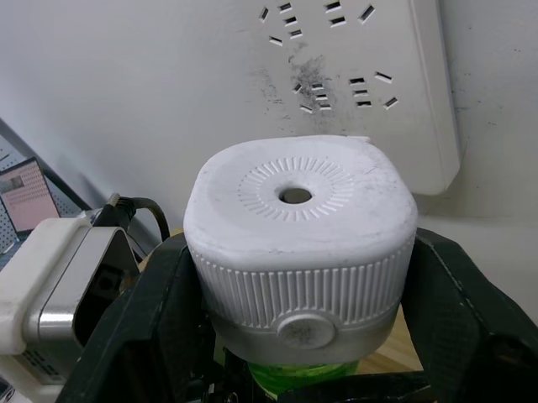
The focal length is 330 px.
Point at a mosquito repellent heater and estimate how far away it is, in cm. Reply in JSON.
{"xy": [298, 243], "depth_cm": 6.7}
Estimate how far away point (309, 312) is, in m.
0.073
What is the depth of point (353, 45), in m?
0.139
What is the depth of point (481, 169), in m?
0.173
